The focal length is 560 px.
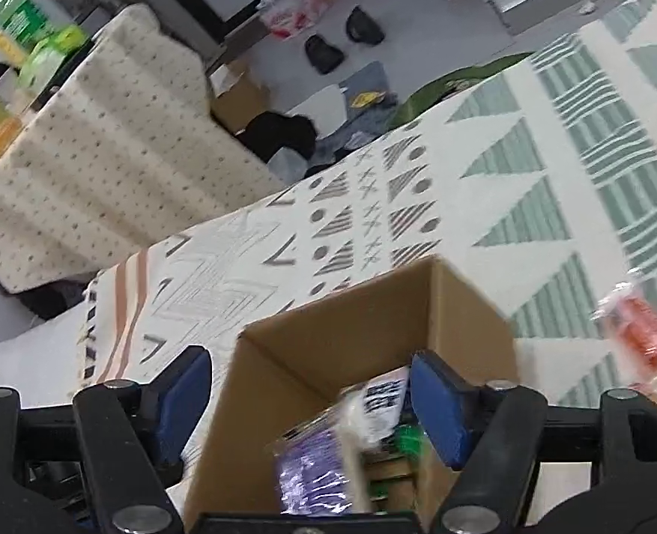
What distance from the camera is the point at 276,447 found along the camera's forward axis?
340 millimetres

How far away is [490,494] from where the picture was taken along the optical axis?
0.211 ft

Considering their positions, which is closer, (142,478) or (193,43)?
(142,478)

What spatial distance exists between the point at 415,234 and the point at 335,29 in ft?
6.266

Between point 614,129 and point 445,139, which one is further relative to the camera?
point 445,139

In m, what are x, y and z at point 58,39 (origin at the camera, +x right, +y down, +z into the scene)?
(-0.438, -0.364, 0.777)

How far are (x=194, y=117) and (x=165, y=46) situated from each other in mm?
151

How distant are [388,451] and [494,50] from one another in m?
1.316

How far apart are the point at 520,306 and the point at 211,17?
3156 millimetres

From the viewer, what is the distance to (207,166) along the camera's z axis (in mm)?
909

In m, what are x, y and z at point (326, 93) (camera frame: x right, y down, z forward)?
(-0.005, -0.571, 1.782)

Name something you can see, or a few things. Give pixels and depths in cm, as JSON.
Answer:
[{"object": "red packet", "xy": [645, 338], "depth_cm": 25.9}, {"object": "dotted cloth", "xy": [98, 173], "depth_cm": 78.5}]

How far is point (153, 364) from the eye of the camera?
1.961 feet

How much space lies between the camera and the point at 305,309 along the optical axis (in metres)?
0.327

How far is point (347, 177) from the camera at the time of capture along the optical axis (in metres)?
0.563

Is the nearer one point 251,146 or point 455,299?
point 455,299

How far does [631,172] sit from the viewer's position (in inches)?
13.39

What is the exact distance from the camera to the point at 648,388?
0.254m
